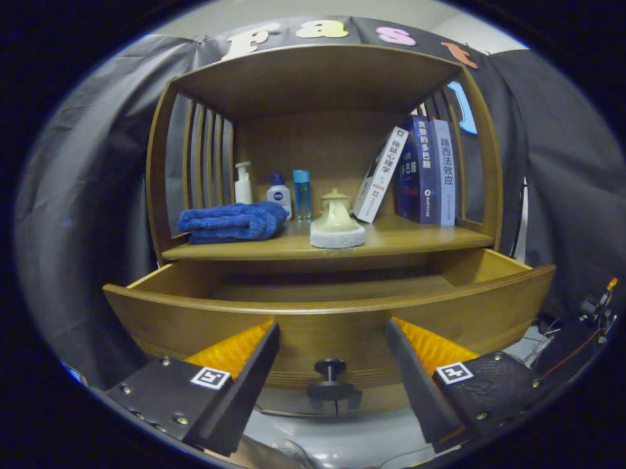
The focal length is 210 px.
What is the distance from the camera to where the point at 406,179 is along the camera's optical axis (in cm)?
43.1

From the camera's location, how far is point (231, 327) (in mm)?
144

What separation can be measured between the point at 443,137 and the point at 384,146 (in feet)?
0.449

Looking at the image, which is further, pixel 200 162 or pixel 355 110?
pixel 355 110

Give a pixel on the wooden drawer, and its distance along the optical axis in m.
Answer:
(327,326), 0.137 m

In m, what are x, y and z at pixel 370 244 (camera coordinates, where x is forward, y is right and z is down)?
(0.270, 0.075, 0.015)

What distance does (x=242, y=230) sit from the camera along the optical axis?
32.4 centimetres

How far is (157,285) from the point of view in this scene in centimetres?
24.7

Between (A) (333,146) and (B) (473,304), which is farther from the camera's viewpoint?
(A) (333,146)

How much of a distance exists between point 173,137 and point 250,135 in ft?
1.103

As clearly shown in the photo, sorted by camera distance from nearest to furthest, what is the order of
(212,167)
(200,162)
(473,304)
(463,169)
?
(473,304) → (463,169) → (200,162) → (212,167)

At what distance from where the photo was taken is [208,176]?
43.2cm

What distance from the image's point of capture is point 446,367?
0.197 feet

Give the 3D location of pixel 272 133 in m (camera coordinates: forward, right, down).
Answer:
(0.548, -0.125, -0.337)

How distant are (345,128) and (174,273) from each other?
572 mm

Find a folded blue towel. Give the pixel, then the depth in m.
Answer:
(233, 223), 0.314 m

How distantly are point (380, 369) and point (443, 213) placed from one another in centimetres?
33.7

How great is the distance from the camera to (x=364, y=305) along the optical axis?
0.455ft

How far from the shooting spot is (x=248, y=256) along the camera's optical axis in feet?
0.892
